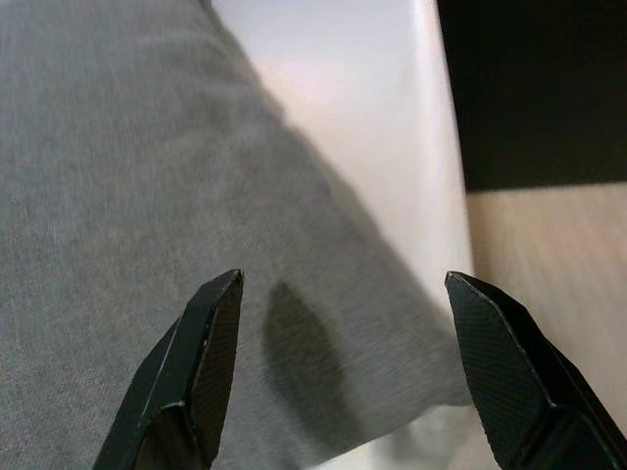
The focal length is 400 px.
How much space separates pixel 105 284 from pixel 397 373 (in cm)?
10.3

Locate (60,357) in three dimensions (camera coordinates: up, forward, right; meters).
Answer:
(-0.039, 0.122, -0.078)

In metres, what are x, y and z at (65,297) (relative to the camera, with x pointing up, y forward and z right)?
(-0.023, 0.136, -0.085)

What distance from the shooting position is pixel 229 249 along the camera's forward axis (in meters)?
0.138

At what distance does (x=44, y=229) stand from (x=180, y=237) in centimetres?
5.2

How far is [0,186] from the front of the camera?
0.151 metres

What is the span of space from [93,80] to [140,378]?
15.0 cm

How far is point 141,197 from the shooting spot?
0.148 m

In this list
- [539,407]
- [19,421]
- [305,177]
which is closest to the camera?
[539,407]

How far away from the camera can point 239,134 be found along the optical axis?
17.7 centimetres

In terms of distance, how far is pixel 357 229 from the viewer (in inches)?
6.21

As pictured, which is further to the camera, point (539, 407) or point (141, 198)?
point (141, 198)

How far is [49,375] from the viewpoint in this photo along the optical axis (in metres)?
0.121

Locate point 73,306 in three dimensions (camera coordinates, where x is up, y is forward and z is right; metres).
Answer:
(-0.024, 0.125, -0.076)

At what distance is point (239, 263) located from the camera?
0.135 m

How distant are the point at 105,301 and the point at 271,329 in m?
0.058

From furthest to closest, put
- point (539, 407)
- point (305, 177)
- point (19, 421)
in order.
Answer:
point (305, 177)
point (19, 421)
point (539, 407)

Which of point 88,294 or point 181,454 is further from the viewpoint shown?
point 88,294

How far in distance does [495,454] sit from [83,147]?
17.7 centimetres

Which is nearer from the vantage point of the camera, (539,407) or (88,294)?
(539,407)

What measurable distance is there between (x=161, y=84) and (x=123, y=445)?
152mm

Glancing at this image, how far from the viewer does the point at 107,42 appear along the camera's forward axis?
0.185 metres

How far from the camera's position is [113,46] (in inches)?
7.22
